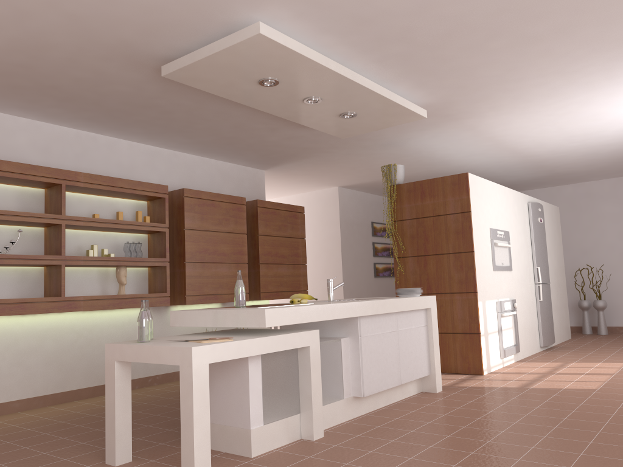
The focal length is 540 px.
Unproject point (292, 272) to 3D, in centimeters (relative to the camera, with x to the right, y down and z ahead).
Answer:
(-24, 49, 682)

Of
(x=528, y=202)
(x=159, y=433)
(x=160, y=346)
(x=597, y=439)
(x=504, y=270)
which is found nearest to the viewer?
(x=160, y=346)

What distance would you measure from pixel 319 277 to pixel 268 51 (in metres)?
5.61

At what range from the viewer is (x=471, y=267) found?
5334 millimetres

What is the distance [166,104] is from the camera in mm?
4531

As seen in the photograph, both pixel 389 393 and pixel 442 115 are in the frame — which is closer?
pixel 389 393

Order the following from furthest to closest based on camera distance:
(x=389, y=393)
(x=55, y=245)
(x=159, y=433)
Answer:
(x=55, y=245)
(x=389, y=393)
(x=159, y=433)

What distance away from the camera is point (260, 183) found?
7063 millimetres

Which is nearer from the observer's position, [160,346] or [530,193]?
[160,346]

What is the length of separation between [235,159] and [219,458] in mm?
4169

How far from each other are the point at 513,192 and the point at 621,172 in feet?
9.77

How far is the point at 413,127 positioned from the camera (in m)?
5.51

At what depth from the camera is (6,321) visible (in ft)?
14.5

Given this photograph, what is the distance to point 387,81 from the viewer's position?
4239 mm

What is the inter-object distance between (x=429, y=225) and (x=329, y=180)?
266 cm

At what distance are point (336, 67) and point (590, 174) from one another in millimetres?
6303

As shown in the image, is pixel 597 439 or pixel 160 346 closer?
pixel 160 346

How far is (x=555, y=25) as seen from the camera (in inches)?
135

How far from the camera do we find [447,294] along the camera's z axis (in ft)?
18.0

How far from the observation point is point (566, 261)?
9170 mm

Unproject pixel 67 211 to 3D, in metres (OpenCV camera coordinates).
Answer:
(-2.20, -0.19, 4.87)

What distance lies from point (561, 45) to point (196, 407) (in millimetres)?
3326

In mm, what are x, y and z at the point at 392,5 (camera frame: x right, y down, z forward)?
(464, -1313, 3108)
